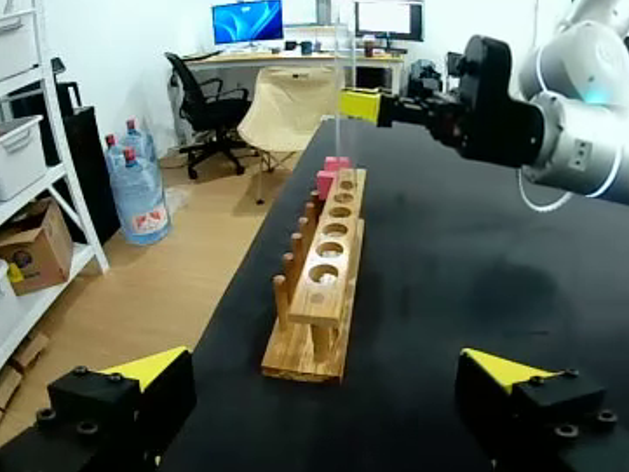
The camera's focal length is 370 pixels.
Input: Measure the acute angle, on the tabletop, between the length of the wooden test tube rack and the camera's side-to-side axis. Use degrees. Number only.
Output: 79
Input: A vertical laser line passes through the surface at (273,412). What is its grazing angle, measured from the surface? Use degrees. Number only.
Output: 90
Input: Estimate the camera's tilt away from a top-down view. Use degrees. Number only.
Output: 56
